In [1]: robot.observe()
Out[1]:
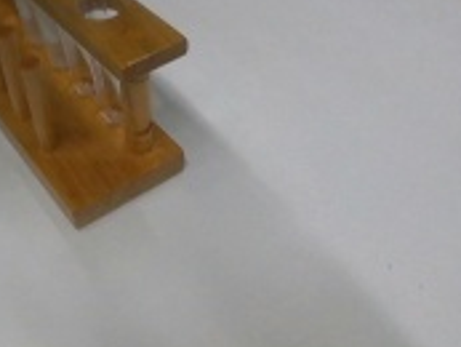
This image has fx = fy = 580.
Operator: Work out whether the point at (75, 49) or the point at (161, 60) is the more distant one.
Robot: the point at (75, 49)
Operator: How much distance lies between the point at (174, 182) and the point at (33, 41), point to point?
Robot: 14.0 cm
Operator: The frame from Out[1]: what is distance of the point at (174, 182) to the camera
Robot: 30.7 cm
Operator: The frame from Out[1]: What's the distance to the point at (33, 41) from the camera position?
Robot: 35.5 cm
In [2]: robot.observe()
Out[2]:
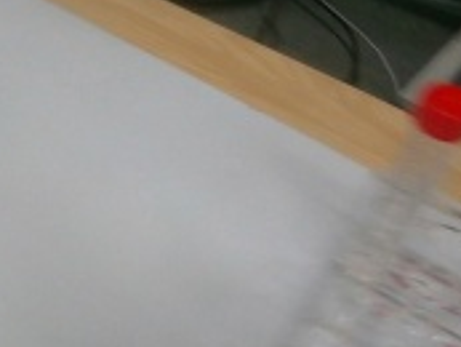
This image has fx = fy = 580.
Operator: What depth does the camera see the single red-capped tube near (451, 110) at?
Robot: 20.7 cm
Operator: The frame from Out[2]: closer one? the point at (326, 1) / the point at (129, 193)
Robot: the point at (129, 193)
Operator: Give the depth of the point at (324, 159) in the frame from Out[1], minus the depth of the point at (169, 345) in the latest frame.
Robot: 5.9 cm
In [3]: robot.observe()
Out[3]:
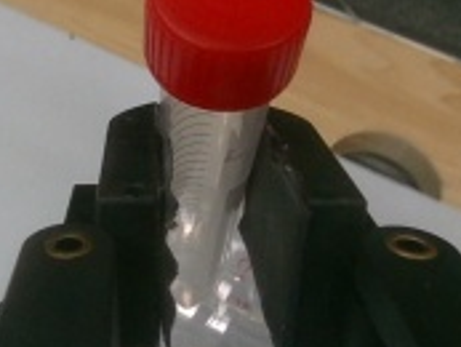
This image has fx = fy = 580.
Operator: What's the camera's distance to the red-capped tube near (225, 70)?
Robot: 5.8 cm
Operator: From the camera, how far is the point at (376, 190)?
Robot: 23.9 cm
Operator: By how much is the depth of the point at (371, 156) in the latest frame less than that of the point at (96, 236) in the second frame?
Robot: 4.1 cm
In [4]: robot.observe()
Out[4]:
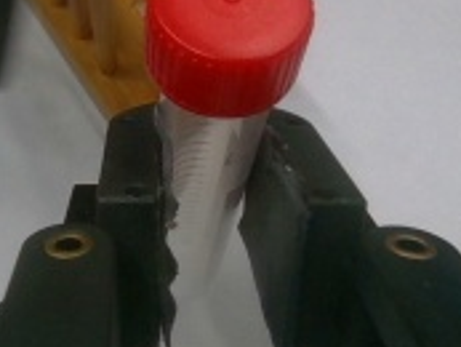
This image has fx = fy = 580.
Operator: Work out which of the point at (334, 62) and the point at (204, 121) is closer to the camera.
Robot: the point at (204, 121)
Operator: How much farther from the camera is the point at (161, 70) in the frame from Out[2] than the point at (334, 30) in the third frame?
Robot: 10.1 cm
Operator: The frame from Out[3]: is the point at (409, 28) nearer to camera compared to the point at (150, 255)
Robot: nope
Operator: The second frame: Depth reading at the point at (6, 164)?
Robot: 32.7 cm
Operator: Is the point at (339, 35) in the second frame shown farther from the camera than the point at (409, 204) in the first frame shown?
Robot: yep
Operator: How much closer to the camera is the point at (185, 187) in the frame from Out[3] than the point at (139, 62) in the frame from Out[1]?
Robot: 15.1 cm
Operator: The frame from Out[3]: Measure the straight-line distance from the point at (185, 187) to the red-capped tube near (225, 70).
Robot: 3.3 cm
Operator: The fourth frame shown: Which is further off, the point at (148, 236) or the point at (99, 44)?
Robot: the point at (99, 44)
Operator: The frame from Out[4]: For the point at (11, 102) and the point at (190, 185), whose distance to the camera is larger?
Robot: the point at (11, 102)
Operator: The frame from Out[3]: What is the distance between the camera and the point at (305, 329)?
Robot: 8.4 cm
